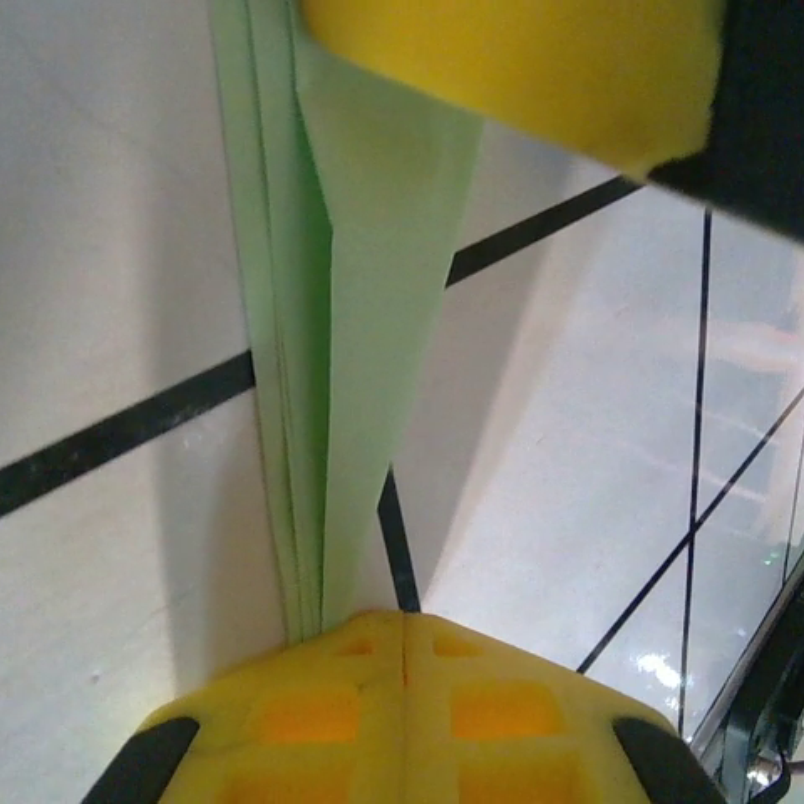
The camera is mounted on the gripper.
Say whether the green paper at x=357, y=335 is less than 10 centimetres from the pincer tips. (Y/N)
Y
